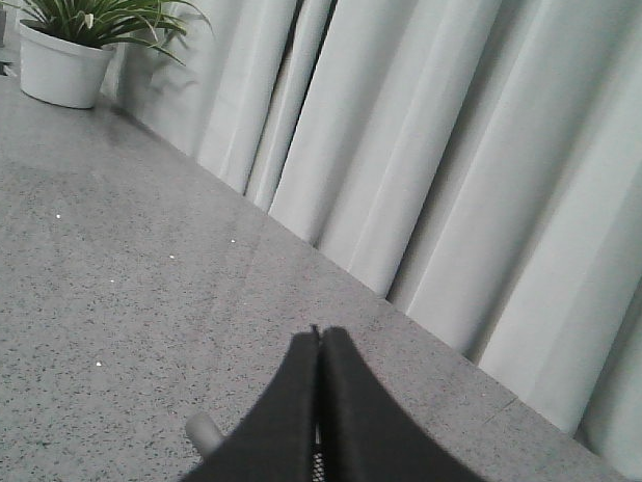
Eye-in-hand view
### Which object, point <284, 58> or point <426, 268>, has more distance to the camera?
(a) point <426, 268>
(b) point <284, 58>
b

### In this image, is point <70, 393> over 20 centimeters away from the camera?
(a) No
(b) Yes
b

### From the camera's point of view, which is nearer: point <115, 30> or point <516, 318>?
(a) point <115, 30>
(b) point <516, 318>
b

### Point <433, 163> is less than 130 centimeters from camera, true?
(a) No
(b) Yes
b

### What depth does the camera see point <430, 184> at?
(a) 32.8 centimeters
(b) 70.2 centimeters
b

